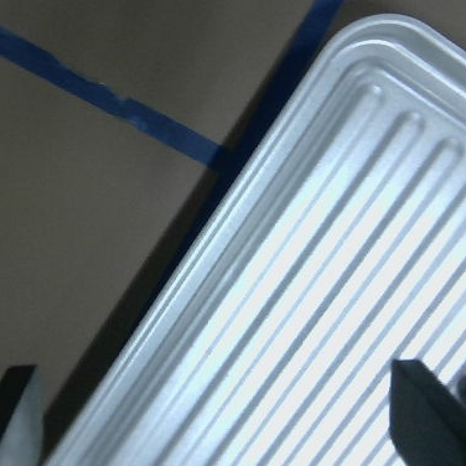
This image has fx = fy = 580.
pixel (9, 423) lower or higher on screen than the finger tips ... Lower
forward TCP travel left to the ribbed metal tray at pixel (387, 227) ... 8 cm
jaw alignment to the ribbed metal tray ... Right: 8 cm / up: 2 cm
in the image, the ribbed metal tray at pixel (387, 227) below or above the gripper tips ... Above
